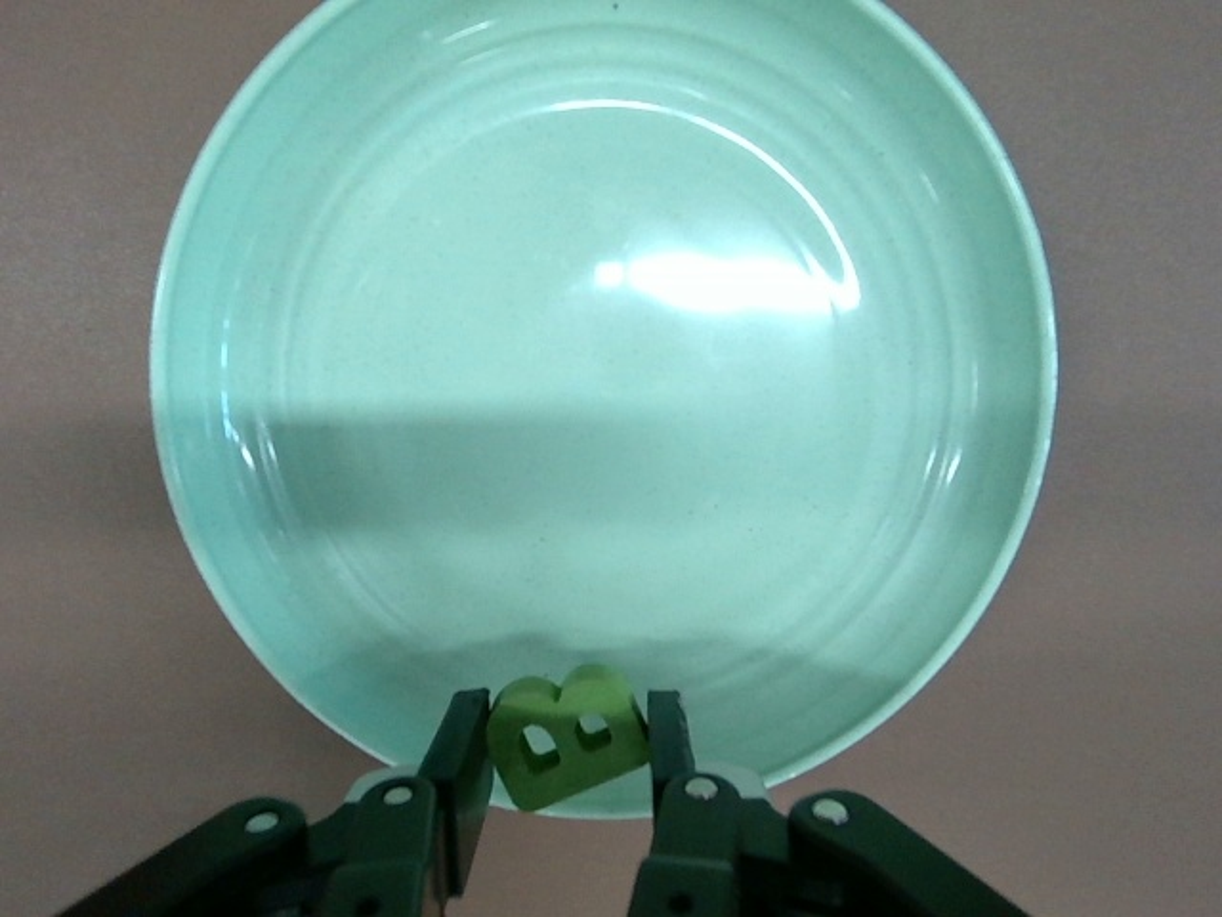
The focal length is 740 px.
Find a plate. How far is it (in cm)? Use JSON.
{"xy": [596, 333], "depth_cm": 17.9}
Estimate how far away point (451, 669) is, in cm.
18.3
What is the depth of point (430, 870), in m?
0.100
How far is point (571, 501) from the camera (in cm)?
18.4
